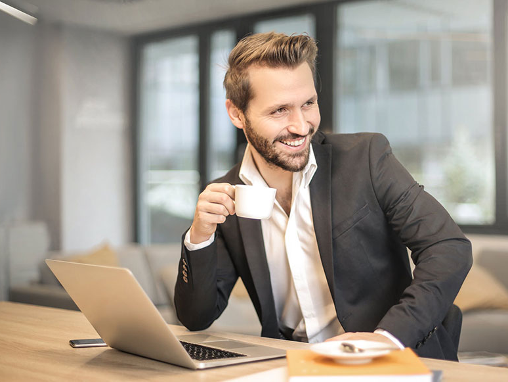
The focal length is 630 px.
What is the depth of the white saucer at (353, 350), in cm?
92.0
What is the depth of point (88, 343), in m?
1.357
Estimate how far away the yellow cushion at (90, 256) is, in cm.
388.7
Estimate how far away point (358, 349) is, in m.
0.935
